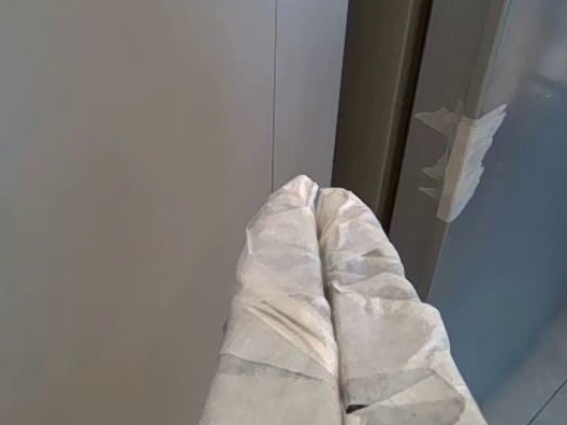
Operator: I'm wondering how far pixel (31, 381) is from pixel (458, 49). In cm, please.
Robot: 33.1
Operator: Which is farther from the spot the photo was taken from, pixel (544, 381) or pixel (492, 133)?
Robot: pixel (544, 381)
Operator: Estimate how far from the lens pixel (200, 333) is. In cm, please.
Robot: 51.0
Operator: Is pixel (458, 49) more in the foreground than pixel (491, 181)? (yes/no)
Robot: Yes
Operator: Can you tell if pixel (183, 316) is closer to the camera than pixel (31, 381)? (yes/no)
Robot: No
